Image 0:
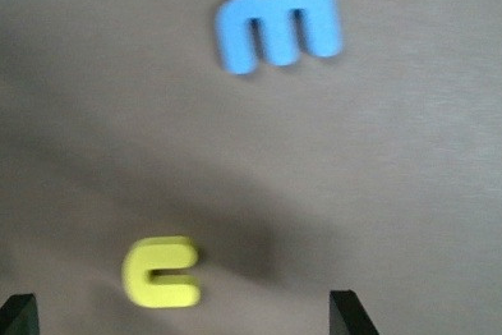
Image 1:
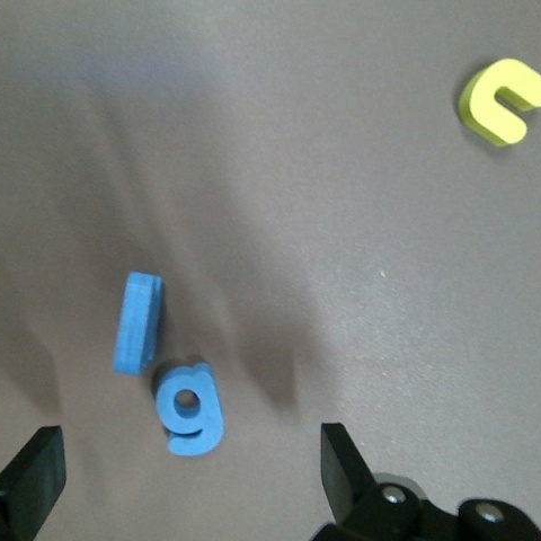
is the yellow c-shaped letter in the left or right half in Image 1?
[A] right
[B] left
A
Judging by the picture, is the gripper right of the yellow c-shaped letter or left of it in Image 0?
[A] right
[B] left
A
